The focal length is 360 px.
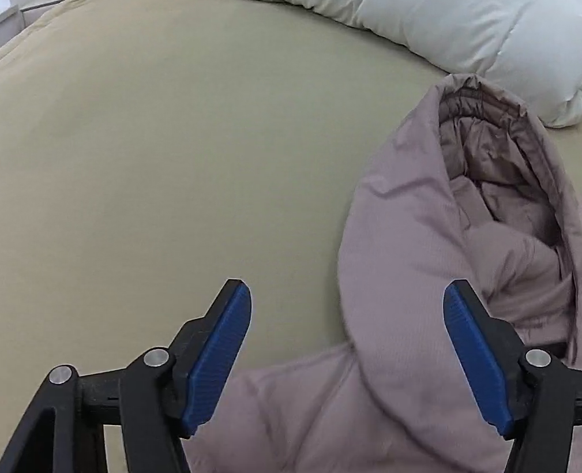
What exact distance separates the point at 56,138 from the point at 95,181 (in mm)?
151

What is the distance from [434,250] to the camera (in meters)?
0.22

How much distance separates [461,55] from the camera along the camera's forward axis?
1.480 ft

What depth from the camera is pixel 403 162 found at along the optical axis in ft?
0.83

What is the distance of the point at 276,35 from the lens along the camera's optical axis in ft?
2.07

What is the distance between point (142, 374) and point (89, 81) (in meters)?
0.65

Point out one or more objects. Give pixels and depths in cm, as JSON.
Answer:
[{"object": "bed", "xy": [127, 171], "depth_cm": 39.1}]

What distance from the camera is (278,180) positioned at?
0.38 metres

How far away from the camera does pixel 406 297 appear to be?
21.3 centimetres

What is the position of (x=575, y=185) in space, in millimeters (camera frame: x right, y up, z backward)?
(382, 60, -366)

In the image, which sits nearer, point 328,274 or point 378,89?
point 328,274

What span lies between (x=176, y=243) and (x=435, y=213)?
232mm

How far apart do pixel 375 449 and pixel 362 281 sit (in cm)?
11.0

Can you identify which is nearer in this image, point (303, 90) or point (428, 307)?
point (428, 307)

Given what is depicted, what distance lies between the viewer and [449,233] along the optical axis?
0.722 ft

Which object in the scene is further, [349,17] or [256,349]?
[349,17]

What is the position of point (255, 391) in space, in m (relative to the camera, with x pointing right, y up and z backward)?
(-0.026, -0.100, -0.215)

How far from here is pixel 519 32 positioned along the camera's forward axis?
1.226 ft
